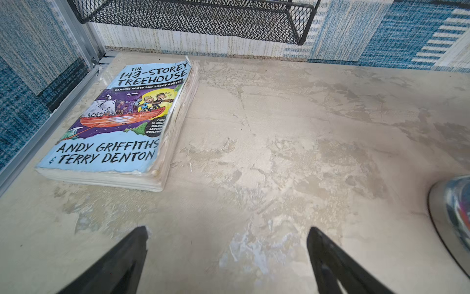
Prompt: My fingers vs the book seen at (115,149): how far apart, left to right?
A: 0.11 meters right B: 0.11 meters left
Response: B

Prompt: What is the projected distance from the fingertips to the book along the approach direction?
A: 0.05 meters B: 0.08 meters C: 0.03 meters D: 0.15 meters
Response: B

